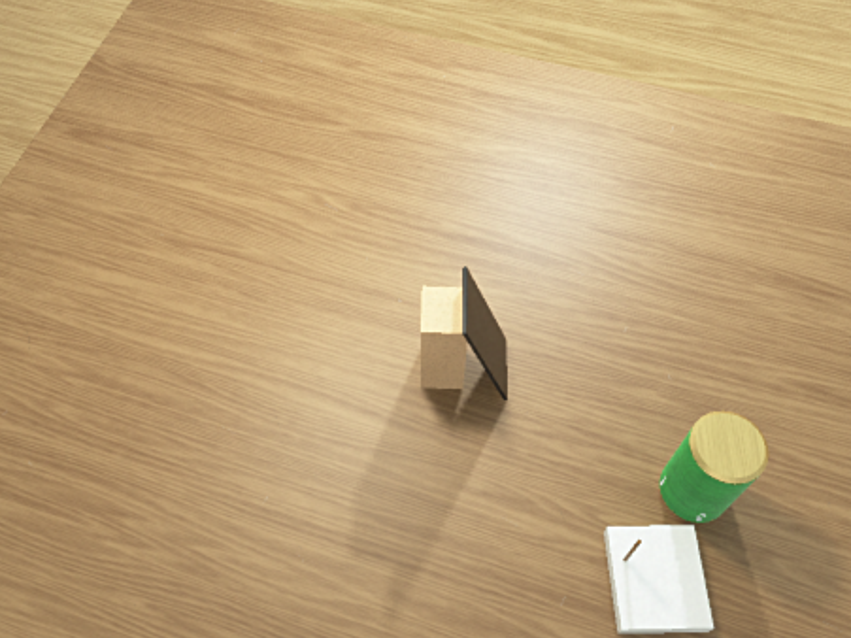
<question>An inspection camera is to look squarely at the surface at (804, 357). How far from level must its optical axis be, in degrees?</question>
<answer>90</answer>
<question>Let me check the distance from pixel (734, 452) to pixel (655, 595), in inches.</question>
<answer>6.0</answer>
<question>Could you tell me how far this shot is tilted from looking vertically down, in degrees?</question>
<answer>29</answer>
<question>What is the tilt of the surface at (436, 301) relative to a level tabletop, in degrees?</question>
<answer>0</answer>
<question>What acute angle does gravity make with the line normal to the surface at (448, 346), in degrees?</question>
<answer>90</answer>
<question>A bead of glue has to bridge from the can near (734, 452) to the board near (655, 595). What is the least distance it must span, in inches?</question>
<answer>0.3</answer>
